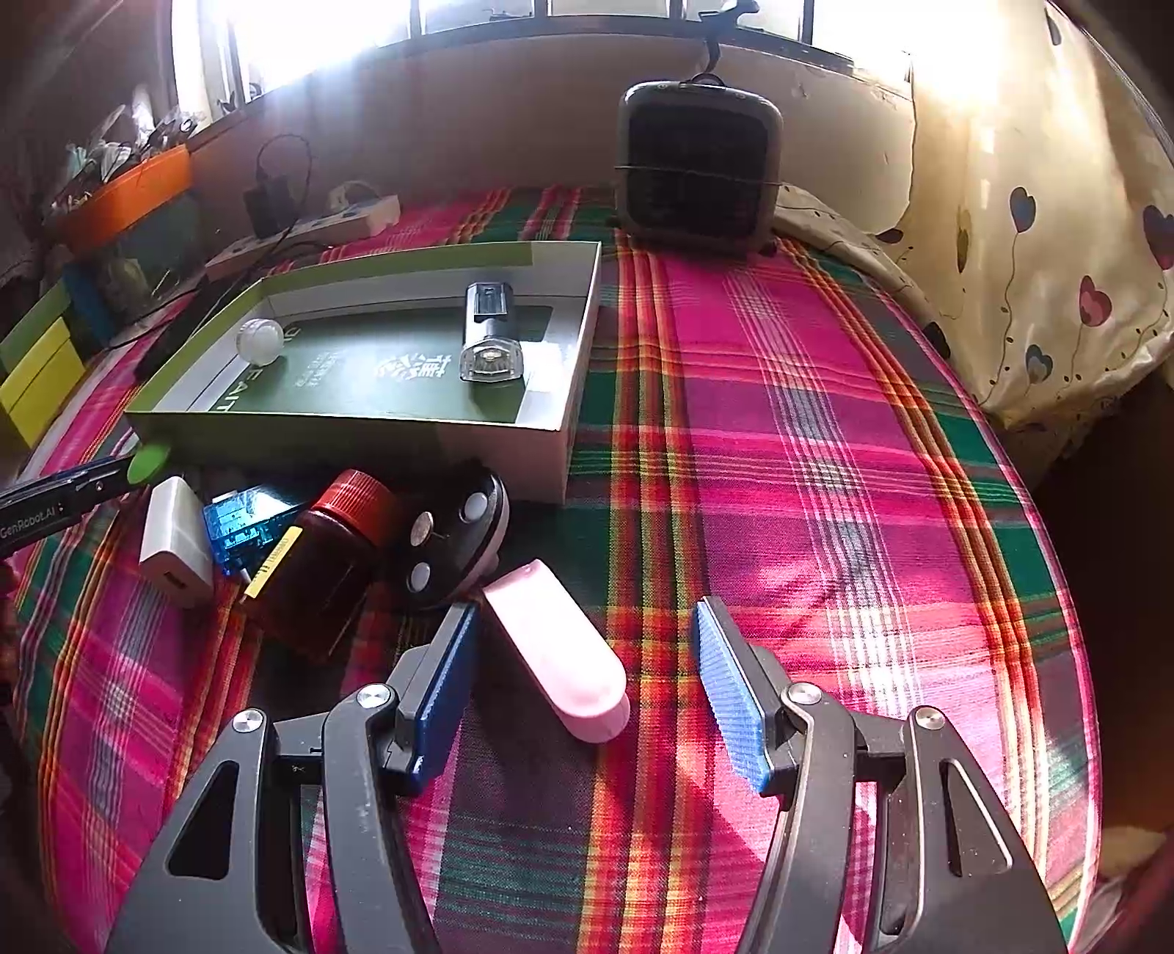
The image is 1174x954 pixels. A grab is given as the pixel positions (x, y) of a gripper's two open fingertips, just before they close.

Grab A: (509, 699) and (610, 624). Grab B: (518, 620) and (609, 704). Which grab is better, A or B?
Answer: A

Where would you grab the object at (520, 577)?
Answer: [[497, 702], [626, 625]]

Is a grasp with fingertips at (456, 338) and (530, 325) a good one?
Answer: Yes

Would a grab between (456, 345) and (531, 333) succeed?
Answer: Yes

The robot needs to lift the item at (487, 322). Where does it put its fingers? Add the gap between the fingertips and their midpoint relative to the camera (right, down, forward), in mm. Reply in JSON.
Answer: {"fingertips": [[446, 346], [541, 333]], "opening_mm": 47, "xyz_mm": [-43, -74, 206]}

